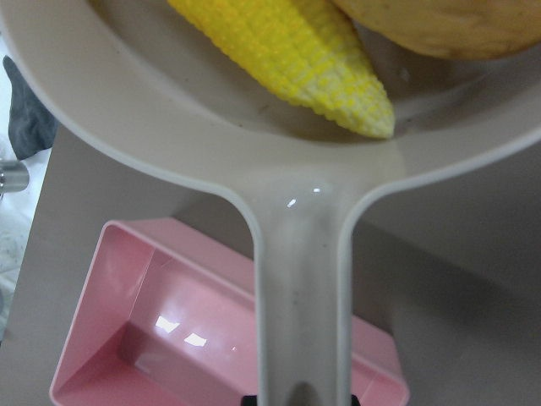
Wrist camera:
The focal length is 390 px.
- I'd like to know which is nearer the camera: point (453, 182) or point (327, 230).
- point (327, 230)
- what's the real distance point (284, 375) to point (327, 230)
- around 4.8 cm
- Which is further off, point (284, 375) or point (191, 32)?
- point (191, 32)
- Can you tell how far point (290, 364) is from the camera?
- around 12.3 cm
- distance camera point (207, 182)
- around 11.4 cm
- What's the depth of point (283, 317) in this frame?
- around 12.1 cm
